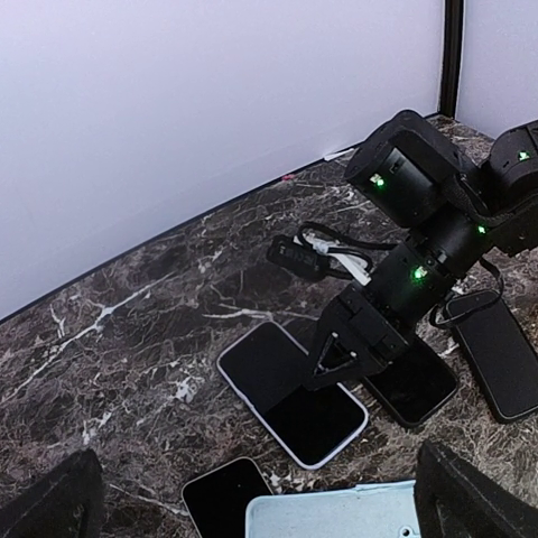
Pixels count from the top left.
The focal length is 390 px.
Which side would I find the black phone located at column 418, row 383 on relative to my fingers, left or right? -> Right
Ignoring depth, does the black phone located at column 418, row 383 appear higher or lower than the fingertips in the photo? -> Higher
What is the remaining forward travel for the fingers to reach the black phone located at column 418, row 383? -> 19.2 centimetres
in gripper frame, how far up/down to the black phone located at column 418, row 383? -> Down: 14.0 centimetres
